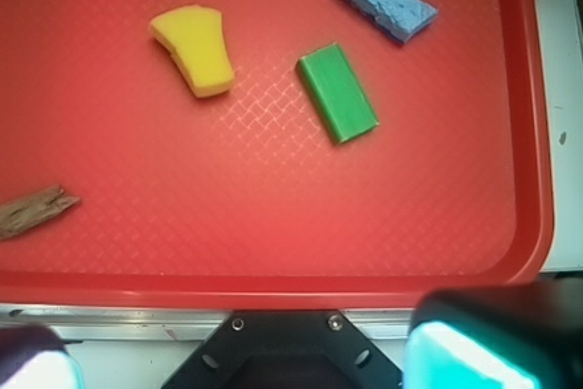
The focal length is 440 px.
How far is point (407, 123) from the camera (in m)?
0.30
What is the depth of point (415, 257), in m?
0.30
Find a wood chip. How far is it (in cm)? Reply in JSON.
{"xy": [31, 213], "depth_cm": 27.6}
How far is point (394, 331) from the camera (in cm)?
29.0
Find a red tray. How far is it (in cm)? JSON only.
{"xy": [243, 263], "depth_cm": 29.3}
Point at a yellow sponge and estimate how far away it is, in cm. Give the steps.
Pixel: (196, 48)
Edges: (181, 7), (204, 98)
Size in the image = √((204 − 181)² + (98 − 7)²) = 94 px
True size ≈ 6.3 cm
Distance from the camera = focal length × true size / size in the image = 440 × 6.3 / 94 = 29.5 cm
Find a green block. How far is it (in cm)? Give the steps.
Pixel: (335, 93)
Edges: (315, 50), (358, 136)
Size in the image = √((358 − 315)² + (136 − 50)²) = 96 px
True size ≈ 6.5 cm
Distance from the camera = focal length × true size / size in the image = 440 × 6.5 / 96 = 29.8 cm
